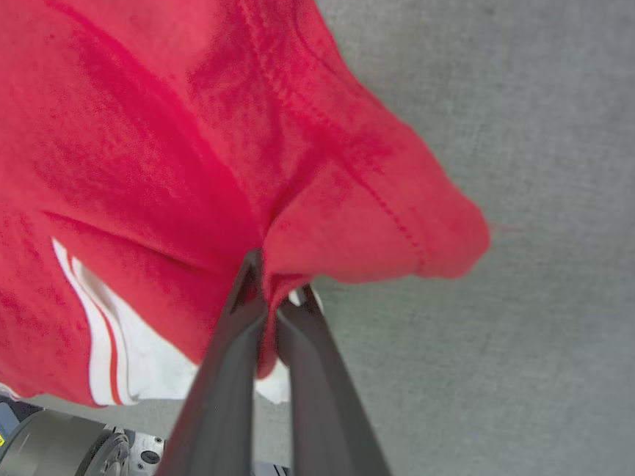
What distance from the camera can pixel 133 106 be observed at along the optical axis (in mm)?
114

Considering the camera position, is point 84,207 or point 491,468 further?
point 491,468

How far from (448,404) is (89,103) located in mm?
184

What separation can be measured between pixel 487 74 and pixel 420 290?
0.251ft

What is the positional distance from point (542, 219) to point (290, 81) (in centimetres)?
9.8

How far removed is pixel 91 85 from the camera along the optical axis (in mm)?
111

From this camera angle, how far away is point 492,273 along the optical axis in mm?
141

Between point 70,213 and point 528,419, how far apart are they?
202 mm

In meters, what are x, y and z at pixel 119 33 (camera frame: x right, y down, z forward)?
(-0.064, -0.067, 0.107)

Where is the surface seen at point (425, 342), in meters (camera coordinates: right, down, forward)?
(0.043, 0.042, 0.152)

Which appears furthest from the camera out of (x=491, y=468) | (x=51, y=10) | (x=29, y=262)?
(x=491, y=468)

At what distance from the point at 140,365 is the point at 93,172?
0.085 meters

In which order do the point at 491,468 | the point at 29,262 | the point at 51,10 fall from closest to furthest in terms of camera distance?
1. the point at 51,10
2. the point at 29,262
3. the point at 491,468

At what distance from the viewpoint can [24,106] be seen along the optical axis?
0.107 m

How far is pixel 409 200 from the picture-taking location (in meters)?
0.119

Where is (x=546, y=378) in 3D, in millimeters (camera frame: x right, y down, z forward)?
(91, 56, 155)

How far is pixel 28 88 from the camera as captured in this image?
4.20 inches

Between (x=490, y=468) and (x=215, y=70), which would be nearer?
(x=215, y=70)

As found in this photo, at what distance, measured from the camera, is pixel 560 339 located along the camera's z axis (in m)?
0.149

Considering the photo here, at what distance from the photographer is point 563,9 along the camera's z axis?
0.113 meters

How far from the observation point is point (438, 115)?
0.395ft

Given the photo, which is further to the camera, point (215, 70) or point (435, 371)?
point (435, 371)

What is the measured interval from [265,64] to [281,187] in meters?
0.038
